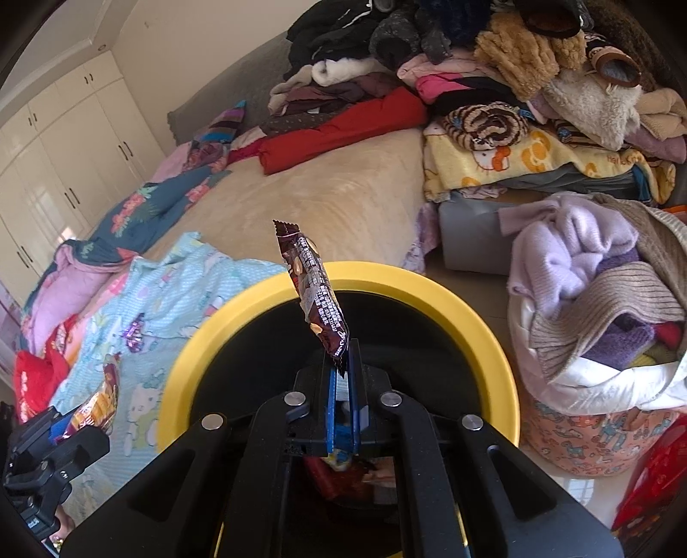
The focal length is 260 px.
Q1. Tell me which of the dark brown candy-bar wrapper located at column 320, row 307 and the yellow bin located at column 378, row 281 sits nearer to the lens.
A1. The dark brown candy-bar wrapper is nearer the lens.

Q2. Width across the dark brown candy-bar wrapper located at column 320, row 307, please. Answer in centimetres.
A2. Somewhere near 1.5 cm.

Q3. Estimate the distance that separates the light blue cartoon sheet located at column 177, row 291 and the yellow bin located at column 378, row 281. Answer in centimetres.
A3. Approximately 35.2 cm.

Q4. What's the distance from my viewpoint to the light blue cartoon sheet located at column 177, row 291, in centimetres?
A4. Looks like 38.9 cm.

